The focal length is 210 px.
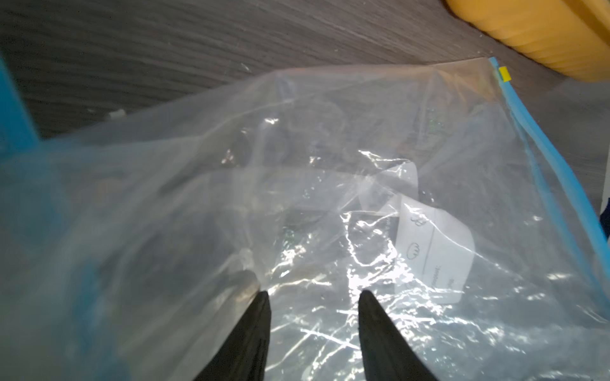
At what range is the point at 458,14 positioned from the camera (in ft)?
0.540

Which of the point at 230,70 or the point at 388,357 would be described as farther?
the point at 230,70

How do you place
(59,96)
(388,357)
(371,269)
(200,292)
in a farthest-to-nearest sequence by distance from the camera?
(371,269), (200,292), (59,96), (388,357)

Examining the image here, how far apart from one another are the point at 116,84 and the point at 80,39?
0.018 m

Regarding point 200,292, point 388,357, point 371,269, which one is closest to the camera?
point 388,357

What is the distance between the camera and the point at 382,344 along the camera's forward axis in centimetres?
6.6

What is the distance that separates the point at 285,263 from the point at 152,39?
0.406 ft

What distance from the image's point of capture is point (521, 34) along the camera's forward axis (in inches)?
6.98

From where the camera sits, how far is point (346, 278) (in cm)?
14.6

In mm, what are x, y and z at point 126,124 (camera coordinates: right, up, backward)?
(-80, 24, -92)

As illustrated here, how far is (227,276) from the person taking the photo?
4.52 inches

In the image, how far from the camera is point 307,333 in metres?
0.139

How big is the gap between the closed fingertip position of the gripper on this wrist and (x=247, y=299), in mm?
46

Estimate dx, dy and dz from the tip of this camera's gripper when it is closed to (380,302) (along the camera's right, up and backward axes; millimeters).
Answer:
(51, -32, -63)

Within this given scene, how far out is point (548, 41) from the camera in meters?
0.183

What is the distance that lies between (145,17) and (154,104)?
0.113 ft

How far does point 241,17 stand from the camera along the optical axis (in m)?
0.107

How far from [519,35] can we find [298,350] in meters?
0.289

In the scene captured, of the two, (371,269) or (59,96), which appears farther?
(371,269)

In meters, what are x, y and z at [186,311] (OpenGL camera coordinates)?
(-0.063, -0.061, -0.107)

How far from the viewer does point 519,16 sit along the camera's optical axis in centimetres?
15.5

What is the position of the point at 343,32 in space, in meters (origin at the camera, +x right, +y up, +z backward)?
(0.020, 0.086, -0.130)

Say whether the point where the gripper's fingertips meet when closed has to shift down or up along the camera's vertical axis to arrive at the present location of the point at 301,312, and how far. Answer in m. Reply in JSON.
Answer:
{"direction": "down", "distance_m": 0.027}

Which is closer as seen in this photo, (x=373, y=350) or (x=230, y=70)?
(x=373, y=350)

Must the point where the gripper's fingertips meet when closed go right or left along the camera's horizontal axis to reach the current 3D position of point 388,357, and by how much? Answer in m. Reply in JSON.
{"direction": "right", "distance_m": 0.022}

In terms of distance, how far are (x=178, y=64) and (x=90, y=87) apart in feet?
0.112

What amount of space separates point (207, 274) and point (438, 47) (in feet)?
0.711
